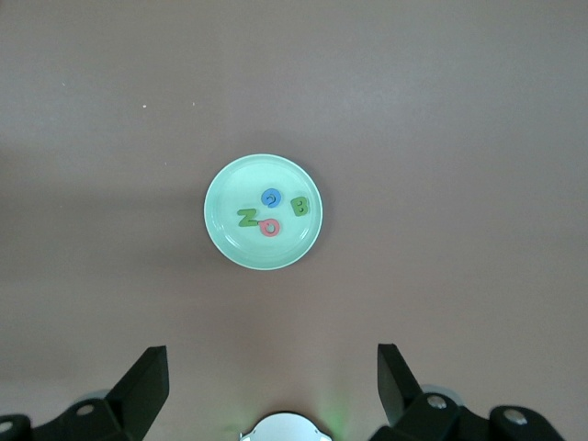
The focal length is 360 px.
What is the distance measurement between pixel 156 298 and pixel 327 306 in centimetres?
31.8

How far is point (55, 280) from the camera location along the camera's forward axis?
65.2 cm

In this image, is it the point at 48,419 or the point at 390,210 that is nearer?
the point at 390,210

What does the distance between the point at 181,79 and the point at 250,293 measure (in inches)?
15.17

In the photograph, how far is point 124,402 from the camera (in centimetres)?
11.3

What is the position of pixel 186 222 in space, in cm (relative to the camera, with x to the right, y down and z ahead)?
(-19.2, 0.1, 62.5)

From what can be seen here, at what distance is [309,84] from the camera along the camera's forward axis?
57.2 cm

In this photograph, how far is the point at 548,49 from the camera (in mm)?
557

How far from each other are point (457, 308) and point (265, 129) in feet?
1.562

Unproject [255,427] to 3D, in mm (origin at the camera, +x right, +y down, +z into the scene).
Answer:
(-81, 414, 710)

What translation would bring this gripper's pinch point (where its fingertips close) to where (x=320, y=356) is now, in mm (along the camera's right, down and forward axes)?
(57, 200, 520)

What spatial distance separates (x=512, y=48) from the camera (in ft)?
1.829

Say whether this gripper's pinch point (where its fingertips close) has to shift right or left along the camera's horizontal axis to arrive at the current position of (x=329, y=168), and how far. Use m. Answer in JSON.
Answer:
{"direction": "right", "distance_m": 0.067}

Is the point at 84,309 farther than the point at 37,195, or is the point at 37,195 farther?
the point at 84,309

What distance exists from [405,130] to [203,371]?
584 mm

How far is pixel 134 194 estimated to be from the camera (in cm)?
61.4

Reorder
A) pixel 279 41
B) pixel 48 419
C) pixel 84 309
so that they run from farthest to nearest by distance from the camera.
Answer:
pixel 48 419 → pixel 84 309 → pixel 279 41

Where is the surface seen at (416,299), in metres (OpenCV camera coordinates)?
(0.223, 0.143, 0.656)

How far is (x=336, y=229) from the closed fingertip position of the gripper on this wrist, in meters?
0.472

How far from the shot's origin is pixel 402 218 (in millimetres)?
621

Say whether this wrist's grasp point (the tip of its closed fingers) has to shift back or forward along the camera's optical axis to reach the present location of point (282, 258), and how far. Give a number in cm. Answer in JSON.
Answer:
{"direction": "forward", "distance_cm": 45.8}

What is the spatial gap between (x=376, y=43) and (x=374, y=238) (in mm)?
319

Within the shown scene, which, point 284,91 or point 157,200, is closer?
point 284,91

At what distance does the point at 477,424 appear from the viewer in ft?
0.331

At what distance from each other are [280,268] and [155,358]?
51.0 cm

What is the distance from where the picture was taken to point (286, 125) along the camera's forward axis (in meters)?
0.587

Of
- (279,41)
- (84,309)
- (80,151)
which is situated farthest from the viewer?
(84,309)
